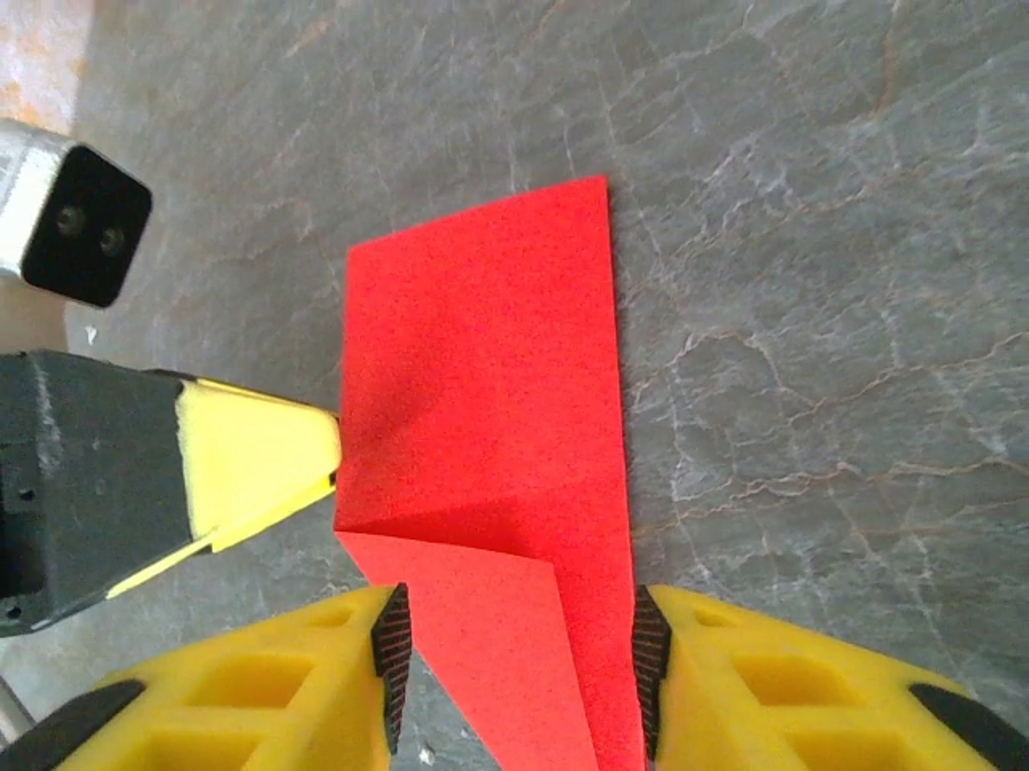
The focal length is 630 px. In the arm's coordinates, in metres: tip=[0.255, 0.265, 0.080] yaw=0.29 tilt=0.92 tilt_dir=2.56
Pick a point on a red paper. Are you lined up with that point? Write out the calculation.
Red paper: at (484, 450)
Spot straight below the gripper: (709, 579)
Gap right in the picture ≈ -0.060 m
Gap up in the picture ≈ 0.032 m
Picture right, in the arm's axes = (cos(yaw), sin(yaw)) = (cos(0.29), sin(0.29)) = (0.958, 0.286)
Picture up, in the arm's axes = (-sin(yaw), cos(yaw)) = (-0.286, 0.958)
Move = gap right * picture right + gap up * picture up = -0.060 * (0.958, 0.286) + 0.032 * (-0.286, 0.958) = (-0.067, 0.013) m
New position = tip + move = (0.255, 0.265) + (-0.067, 0.013) = (0.188, 0.278) m
Distance to move = sqrt((-0.067)^2 + 0.013^2) = 0.068 m
Lined up (within 0.02 m)? 0.068 >= 0.02, so no
